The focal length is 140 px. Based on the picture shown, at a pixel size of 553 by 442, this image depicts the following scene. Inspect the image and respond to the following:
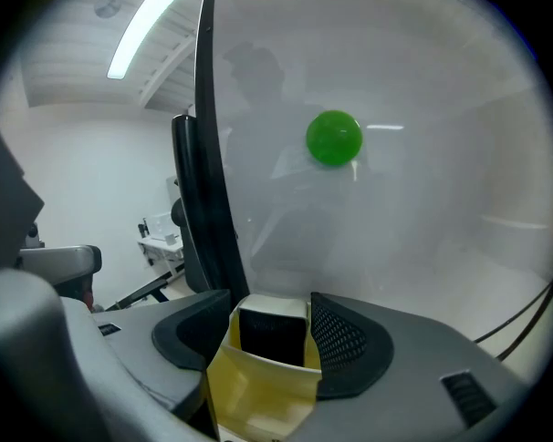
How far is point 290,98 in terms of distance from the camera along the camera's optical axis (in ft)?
0.22

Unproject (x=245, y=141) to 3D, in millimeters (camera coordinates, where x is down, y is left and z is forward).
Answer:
(-52, 20, 82)

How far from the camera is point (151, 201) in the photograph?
1.63 m

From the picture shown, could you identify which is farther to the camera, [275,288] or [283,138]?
[275,288]

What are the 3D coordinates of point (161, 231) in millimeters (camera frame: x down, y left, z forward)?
(97, 1118, 1114)

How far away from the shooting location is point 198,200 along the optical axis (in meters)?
0.10

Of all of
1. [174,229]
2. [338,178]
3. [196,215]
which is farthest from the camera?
[174,229]

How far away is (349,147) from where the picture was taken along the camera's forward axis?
0.197 feet

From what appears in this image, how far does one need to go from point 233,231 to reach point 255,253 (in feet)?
0.08

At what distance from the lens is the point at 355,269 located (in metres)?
0.08

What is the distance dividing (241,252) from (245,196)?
45 millimetres

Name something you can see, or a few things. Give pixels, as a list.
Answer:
- eraser (273,338)

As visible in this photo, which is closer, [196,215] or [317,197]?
[317,197]

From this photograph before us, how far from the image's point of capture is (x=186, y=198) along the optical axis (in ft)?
0.32

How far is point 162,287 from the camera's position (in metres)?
0.70

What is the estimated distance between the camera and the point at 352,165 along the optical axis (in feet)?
0.22

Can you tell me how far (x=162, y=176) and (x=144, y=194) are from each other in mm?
417
